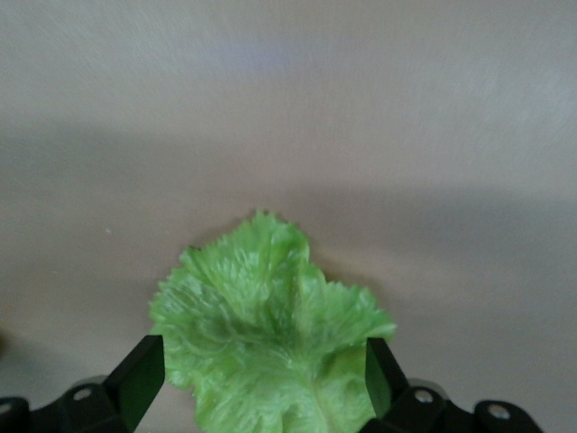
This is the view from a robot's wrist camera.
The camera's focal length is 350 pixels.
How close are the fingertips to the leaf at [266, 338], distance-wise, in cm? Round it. 1 centimeter
